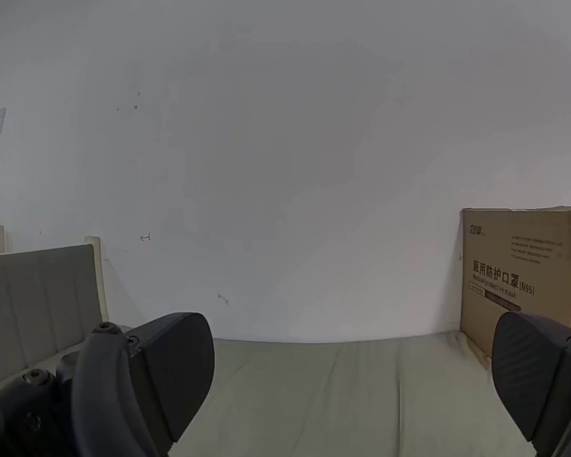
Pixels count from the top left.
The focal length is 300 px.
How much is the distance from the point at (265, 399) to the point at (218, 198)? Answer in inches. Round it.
28 in

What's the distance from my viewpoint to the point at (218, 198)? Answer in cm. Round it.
110 cm

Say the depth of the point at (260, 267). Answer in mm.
1099 mm

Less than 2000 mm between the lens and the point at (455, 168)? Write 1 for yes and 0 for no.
1

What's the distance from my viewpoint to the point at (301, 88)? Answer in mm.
1034 mm

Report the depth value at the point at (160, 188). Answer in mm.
1131 mm

